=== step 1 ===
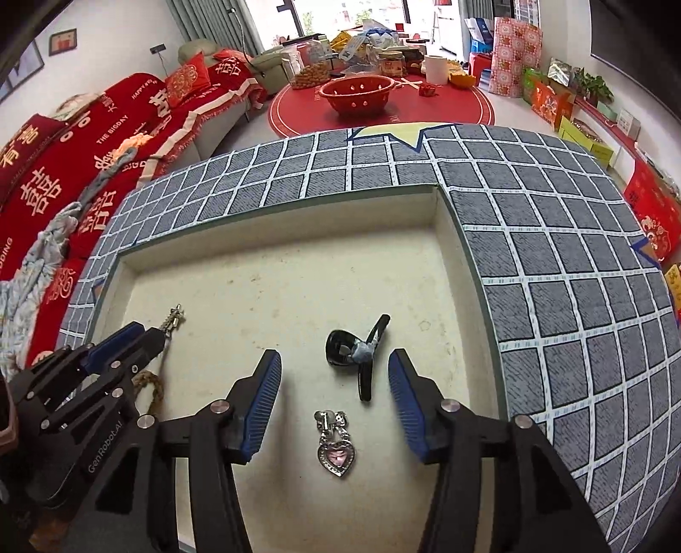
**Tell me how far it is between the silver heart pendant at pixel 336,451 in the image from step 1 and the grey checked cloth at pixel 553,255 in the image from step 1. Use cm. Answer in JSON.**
{"answer_cm": 18.6}

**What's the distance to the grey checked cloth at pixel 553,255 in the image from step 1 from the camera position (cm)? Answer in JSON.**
{"answer_cm": 13.5}

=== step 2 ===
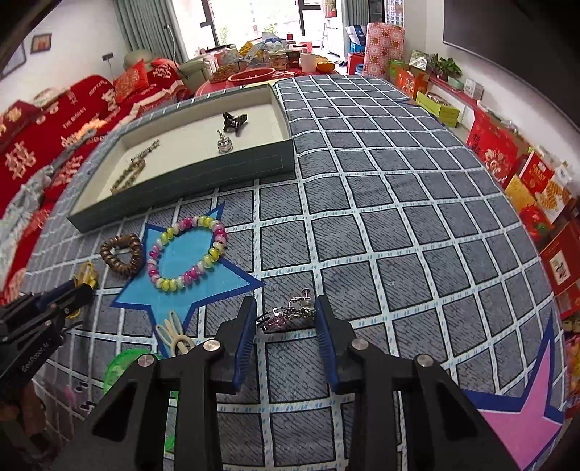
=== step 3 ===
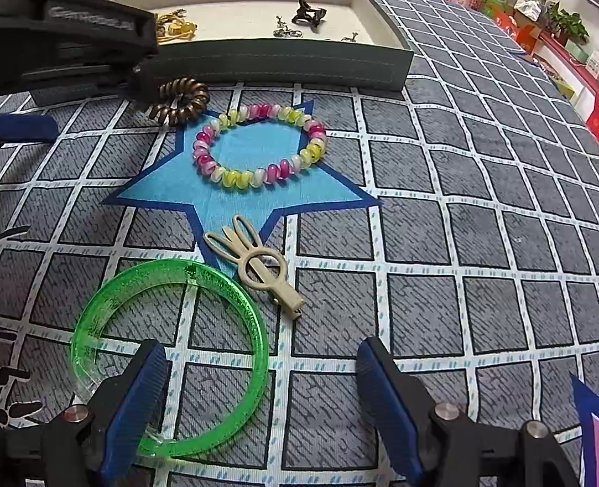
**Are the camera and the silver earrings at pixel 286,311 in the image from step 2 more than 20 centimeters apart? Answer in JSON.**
{"answer": false}

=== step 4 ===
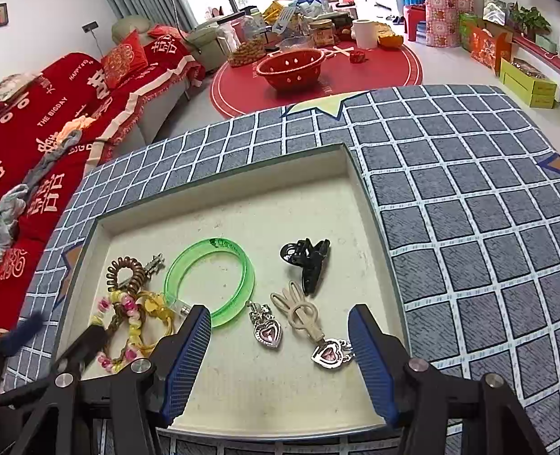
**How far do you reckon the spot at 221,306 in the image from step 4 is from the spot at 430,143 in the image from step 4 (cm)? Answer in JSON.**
{"answer_cm": 24.8}

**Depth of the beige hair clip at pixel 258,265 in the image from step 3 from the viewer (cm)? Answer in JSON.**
{"answer_cm": 13.6}

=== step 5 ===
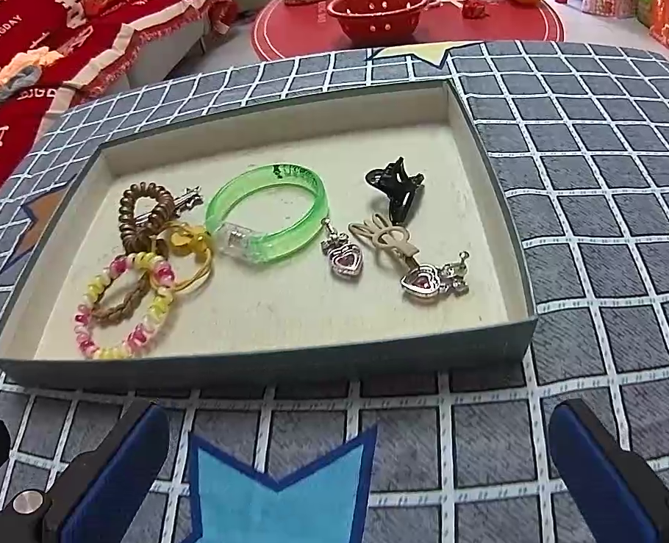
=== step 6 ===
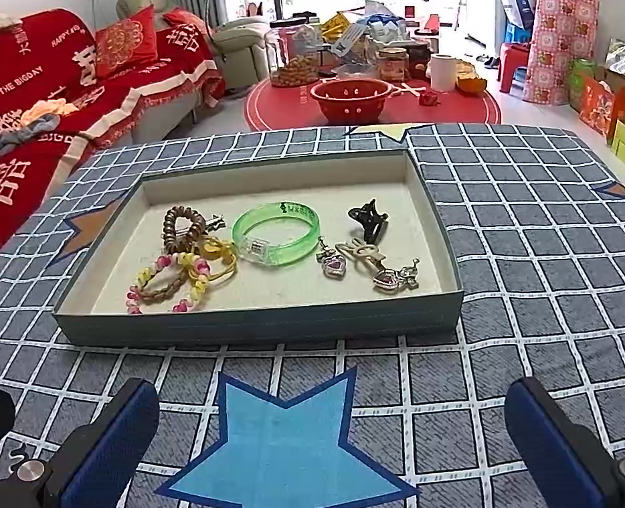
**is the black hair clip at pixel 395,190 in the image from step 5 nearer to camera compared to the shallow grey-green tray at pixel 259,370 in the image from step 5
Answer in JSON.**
{"answer": false}

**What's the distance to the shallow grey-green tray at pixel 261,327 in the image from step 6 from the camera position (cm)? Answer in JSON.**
{"answer_cm": 25.3}

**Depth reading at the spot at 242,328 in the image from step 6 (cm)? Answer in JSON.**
{"answer_cm": 25.4}

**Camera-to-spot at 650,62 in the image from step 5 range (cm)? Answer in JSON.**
{"answer_cm": 34.9}

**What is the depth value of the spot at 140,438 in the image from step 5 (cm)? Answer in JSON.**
{"answer_cm": 9.0}

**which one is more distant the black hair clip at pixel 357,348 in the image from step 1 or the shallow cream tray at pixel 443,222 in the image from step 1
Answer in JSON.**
{"answer": "shallow cream tray"}

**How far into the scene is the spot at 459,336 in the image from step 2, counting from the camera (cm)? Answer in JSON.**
{"answer_cm": 10.3}

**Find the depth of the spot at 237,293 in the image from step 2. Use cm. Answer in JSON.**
{"answer_cm": 14.2}

